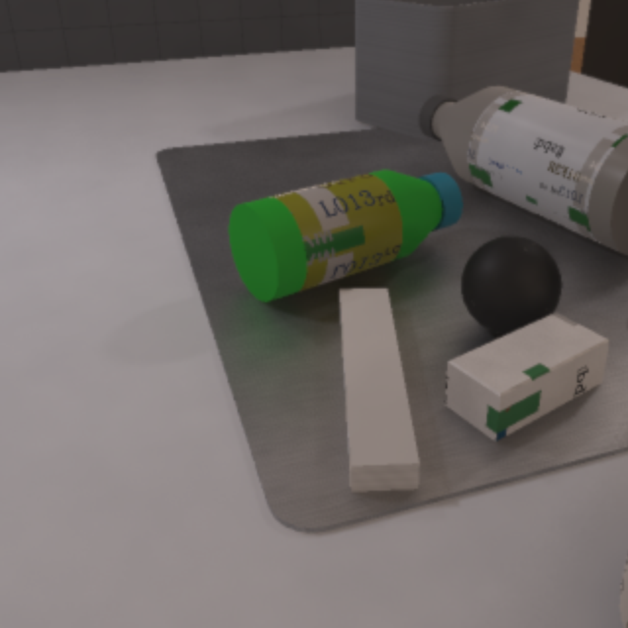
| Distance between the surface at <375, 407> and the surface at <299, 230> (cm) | 10.2 |
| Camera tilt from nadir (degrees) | 60 |
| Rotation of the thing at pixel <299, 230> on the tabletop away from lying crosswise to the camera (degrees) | 33 |
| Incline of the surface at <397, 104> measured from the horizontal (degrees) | 90 |
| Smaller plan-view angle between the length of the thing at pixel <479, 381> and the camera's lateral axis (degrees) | 33 |
